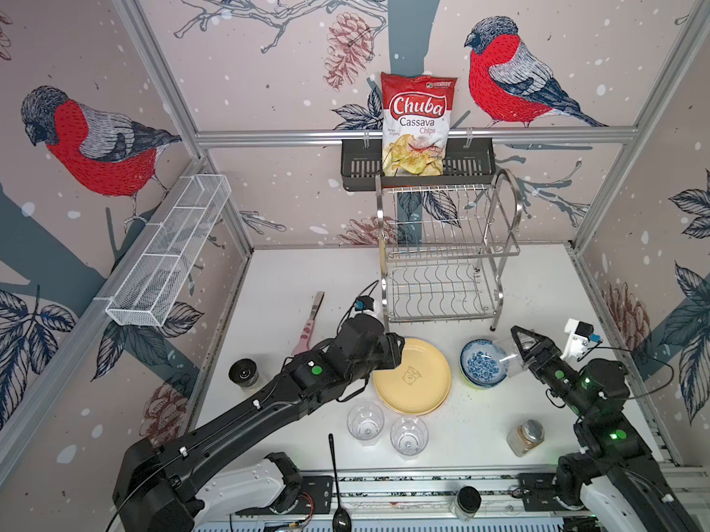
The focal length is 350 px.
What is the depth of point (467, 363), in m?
0.89
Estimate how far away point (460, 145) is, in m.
0.95
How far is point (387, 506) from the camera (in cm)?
73.3
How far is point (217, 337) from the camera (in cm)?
106.7
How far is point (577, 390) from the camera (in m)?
0.61
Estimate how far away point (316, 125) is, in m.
0.95
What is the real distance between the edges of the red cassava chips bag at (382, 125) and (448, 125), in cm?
16.6
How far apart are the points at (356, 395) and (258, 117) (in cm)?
77.2
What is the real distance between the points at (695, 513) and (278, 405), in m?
0.89
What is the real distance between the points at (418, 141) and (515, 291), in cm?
55.0
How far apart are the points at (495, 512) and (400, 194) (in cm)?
89.2
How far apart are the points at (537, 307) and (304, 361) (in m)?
0.79
